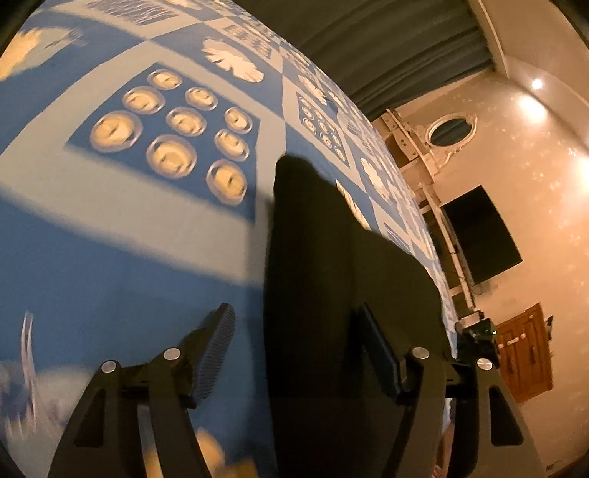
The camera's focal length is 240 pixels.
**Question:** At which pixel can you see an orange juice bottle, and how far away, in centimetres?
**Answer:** no orange juice bottle visible

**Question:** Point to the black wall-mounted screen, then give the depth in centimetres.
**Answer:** column 483, row 235, 153 cm

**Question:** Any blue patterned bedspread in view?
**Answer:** yes

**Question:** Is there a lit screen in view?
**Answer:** no

